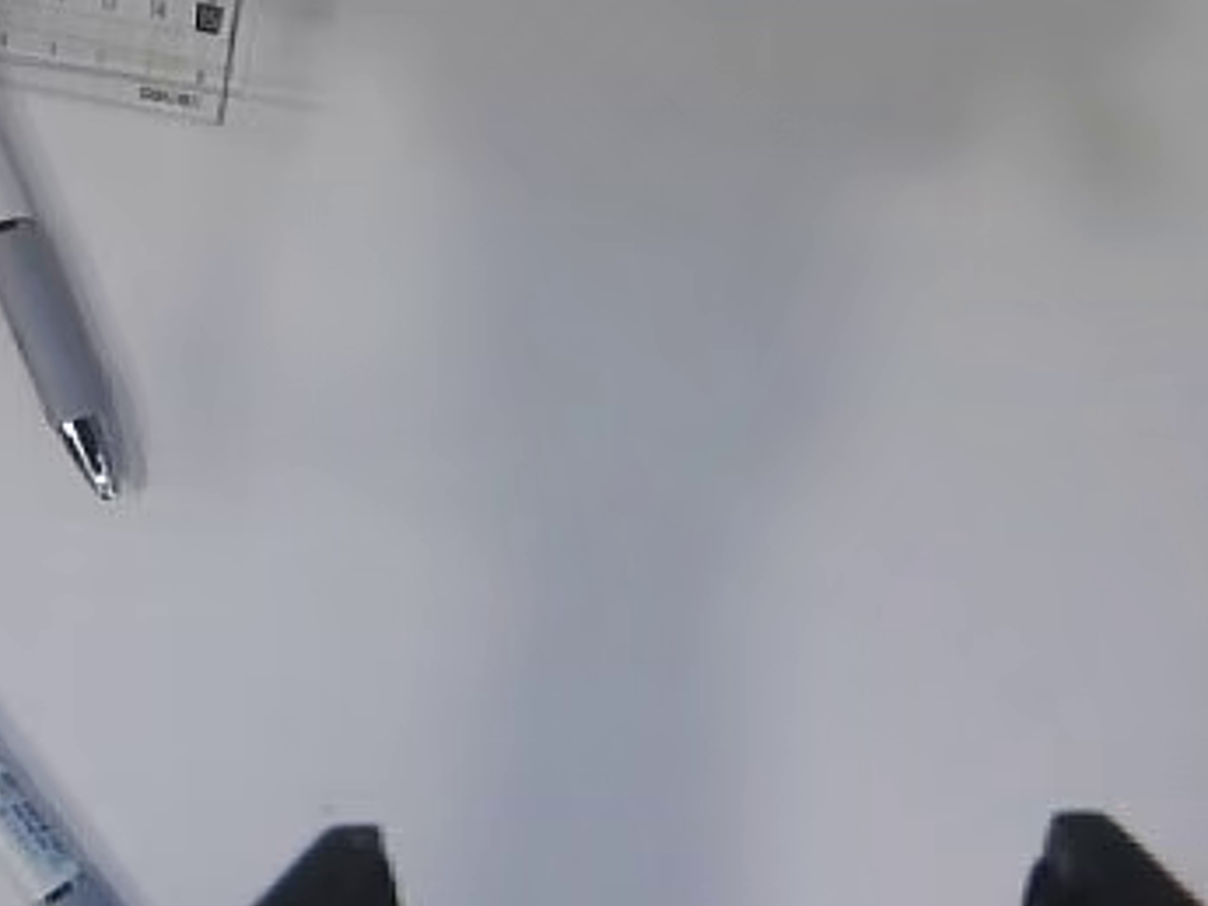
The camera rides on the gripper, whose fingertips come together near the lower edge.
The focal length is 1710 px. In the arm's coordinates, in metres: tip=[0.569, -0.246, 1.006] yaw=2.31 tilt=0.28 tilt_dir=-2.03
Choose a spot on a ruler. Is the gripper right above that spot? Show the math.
Ruler: pixel (85, 12)
Going straight down, the gripper lands at: (797, 463)
Offset right in the image ≈ -0.133 m
Offset up in the image ≈ 0.084 m
Image right, in the arm's axes = (cos(yaw), sin(yaw)) = (cos(2.31), sin(2.31)) = (-0.674, 0.739)
Image up, in the arm's axes = (-sin(yaw), cos(yaw)) = (-0.739, -0.674)
Move = offset right × image right + offset up × image up = -0.133 × (-0.674, 0.739) + 0.084 × (-0.739, -0.674) = (0.028, -0.155) m
Target = tip + move = (0.569, -0.246) + (0.028, -0.155) = (0.597, -0.401) m
Length of the move = √(0.028² + (-0.155)²) = 0.158 m
Lined up (within 0.02 m)? 0.158 ≥ 0.02, so no
